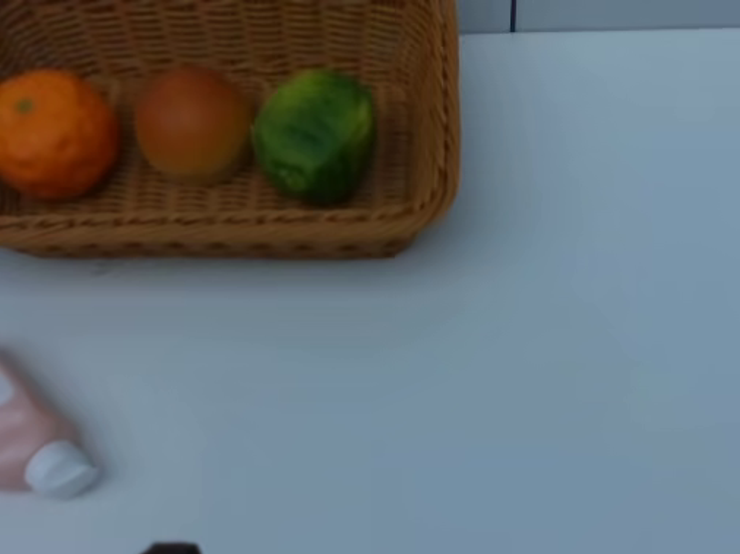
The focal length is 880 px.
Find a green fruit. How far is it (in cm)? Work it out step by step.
Location: (313, 127)
Edges: (294, 195), (335, 72)
Apparent span = √((335 - 294)² + (195 - 72)²) = 130 px
True span ≈ 7.3 cm
Depth = focal length · true span / apparent span = 880 · 7.3 / 130 = 49.4 cm
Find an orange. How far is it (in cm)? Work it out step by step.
Location: (57, 127)
Edges: (58, 70), (58, 198)
Apparent span = 198 - 70 = 128 px
True span ≈ 7.0 cm
Depth = focal length · true span / apparent span = 880 · 7.0 / 128 = 48.1 cm
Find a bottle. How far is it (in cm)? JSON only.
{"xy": [41, 459], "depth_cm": 42.7}
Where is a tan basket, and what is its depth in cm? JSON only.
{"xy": [398, 44], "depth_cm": 54.8}
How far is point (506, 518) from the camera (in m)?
0.434
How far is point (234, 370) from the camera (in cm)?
47.9
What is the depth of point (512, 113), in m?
0.567
